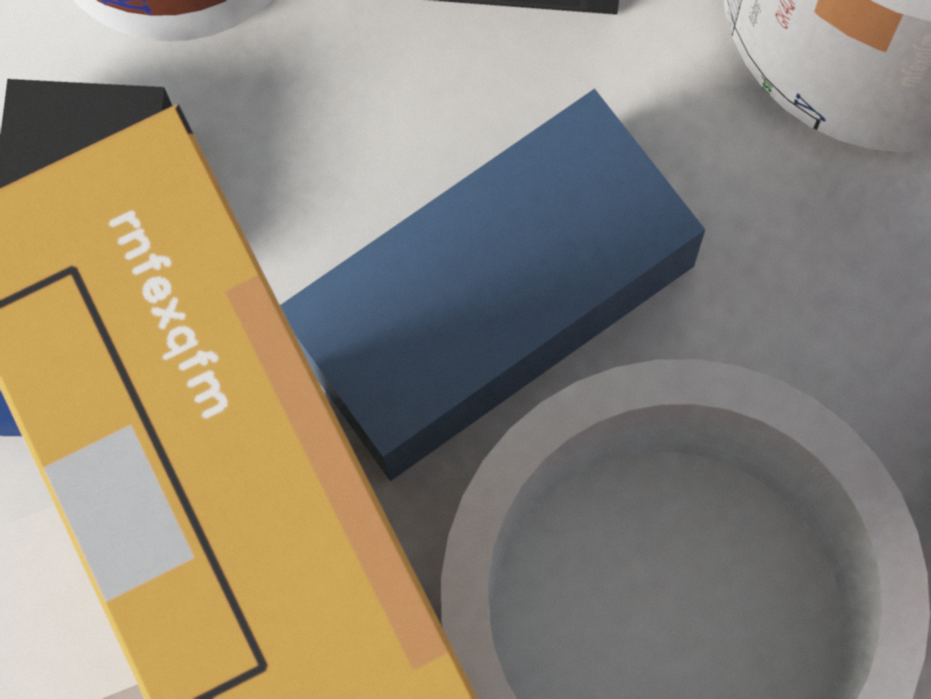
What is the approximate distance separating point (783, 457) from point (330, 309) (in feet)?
0.324

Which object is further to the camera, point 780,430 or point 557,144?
point 557,144

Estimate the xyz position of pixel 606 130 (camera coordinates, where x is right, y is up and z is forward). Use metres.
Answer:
(0.030, 0.047, 0.449)

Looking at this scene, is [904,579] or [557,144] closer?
[904,579]

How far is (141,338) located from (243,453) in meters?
0.021

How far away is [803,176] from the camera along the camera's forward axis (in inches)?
18.69

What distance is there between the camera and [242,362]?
0.276m

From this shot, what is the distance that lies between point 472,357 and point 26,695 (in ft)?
0.370

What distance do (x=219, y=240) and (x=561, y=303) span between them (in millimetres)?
168

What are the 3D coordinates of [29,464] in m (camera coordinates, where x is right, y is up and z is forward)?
(-0.096, -0.025, 0.462)

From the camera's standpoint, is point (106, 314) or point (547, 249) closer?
point (106, 314)

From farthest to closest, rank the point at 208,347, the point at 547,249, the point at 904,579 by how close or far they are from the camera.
1. the point at 547,249
2. the point at 904,579
3. the point at 208,347

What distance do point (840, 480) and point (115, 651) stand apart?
5.75 inches

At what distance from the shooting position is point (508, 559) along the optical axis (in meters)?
0.455

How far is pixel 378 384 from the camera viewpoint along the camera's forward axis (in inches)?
17.18

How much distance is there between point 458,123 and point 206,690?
0.774 feet

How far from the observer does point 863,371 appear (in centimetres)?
46.3

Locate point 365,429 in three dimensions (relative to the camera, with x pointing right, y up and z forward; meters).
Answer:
(-0.021, -0.017, 0.434)

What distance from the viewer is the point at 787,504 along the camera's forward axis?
17.97 inches

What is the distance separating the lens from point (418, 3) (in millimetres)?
487

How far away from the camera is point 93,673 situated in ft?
1.348

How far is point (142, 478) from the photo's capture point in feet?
0.894

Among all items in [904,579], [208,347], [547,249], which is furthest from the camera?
[547,249]
